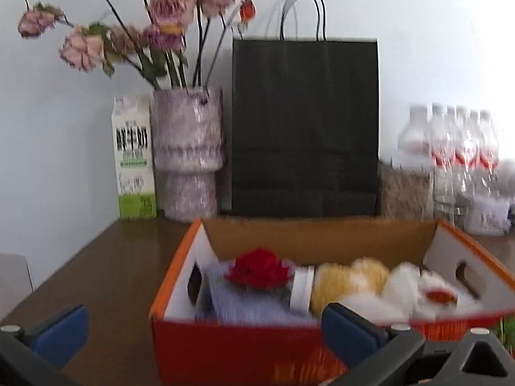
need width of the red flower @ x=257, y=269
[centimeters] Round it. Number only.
5
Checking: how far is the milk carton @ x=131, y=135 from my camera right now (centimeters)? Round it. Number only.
66
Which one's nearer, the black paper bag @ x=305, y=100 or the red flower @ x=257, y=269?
red flower
